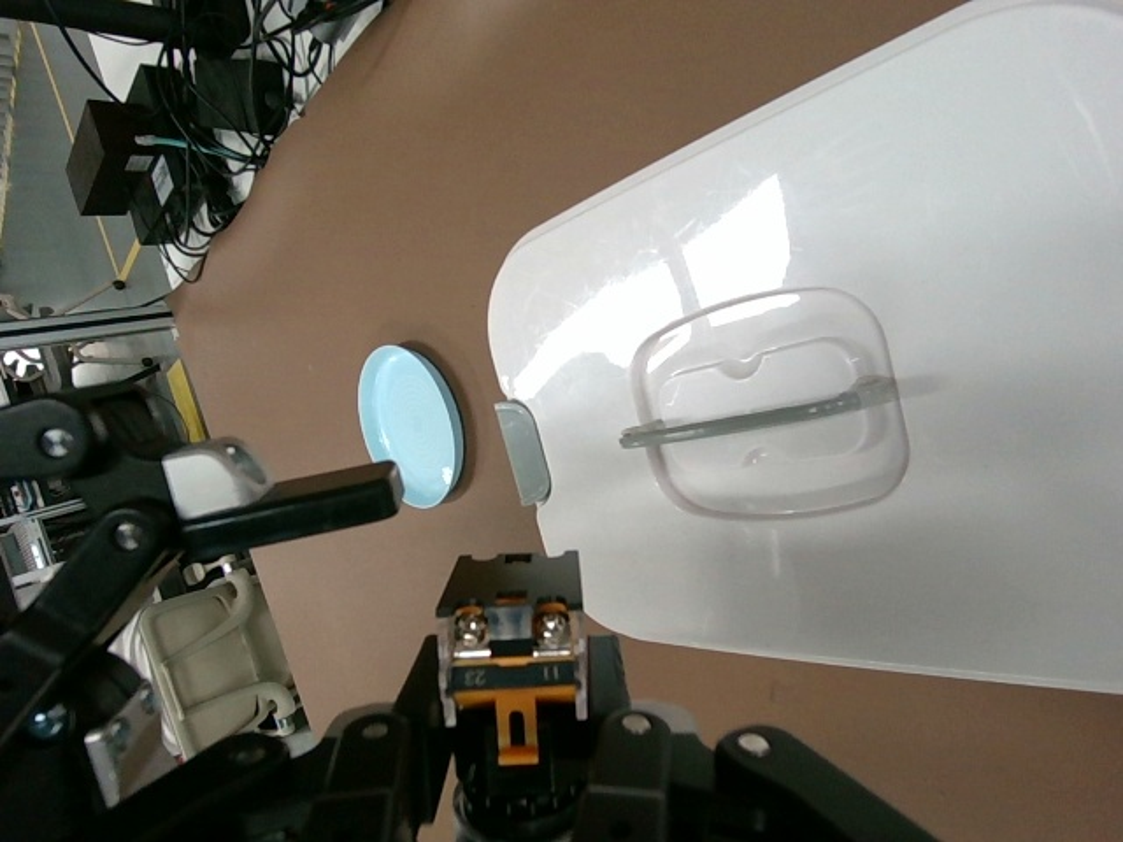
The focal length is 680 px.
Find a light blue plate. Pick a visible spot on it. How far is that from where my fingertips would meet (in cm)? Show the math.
Where the fingertips would meet: at (520, 671), depth ~ 16.4 cm
Light blue plate: at (407, 407), depth ~ 77.7 cm
Forward = object depth - fingertip depth = 77.7 - 16.4 = 61.3 cm
Right of the fingertips ~ -16.9 cm
Down from the fingertips ~ -7.8 cm
Distance = sqrt(forward**2 + right**2 + down**2) = sqrt(61.3**2 + (-16.9)**2 + (-7.8)**2) = 64.1 cm
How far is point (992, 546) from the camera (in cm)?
24.8
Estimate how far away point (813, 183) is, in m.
0.261
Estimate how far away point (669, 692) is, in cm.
59.6
